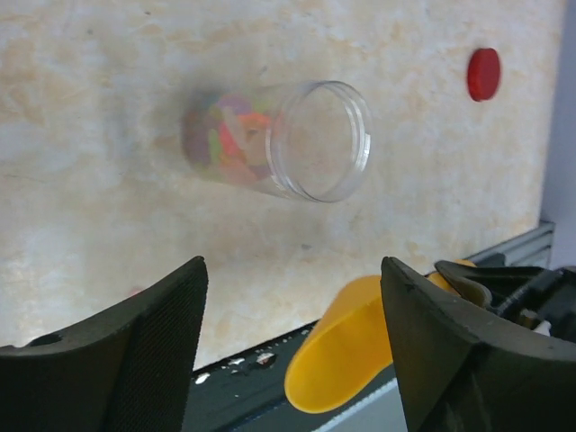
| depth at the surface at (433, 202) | 0.473 metres |
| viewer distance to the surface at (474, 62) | 0.467 metres |
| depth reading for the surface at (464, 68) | 0.465 metres |
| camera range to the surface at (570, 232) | 0.712 metres |
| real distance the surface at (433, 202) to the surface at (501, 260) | 0.237 metres |
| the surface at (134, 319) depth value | 0.087 metres |
